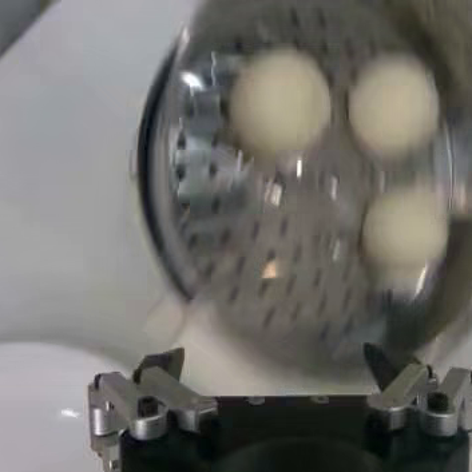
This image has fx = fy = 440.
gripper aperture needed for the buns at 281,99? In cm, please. Close to 7.3 cm.
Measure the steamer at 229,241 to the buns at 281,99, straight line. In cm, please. Just about 10.8 cm.
